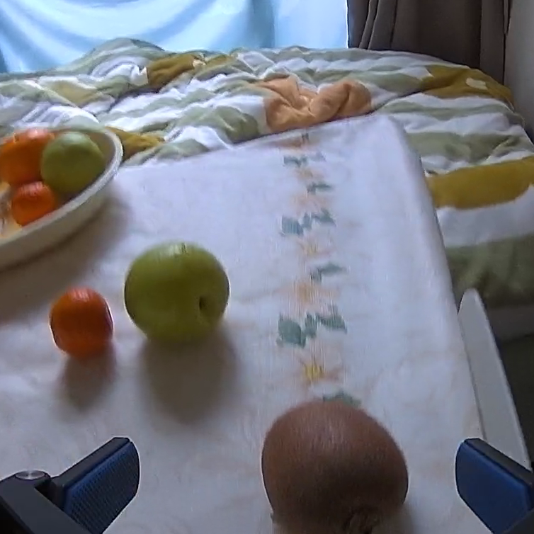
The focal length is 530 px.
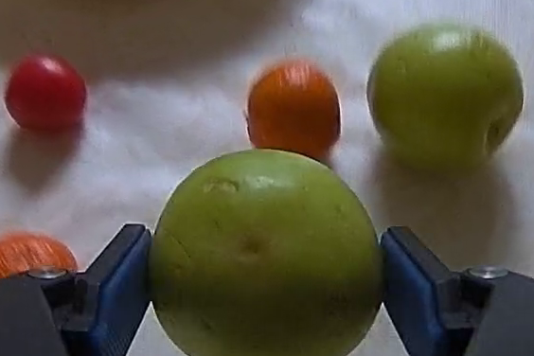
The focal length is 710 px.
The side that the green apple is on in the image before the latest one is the left.
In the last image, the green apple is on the right.
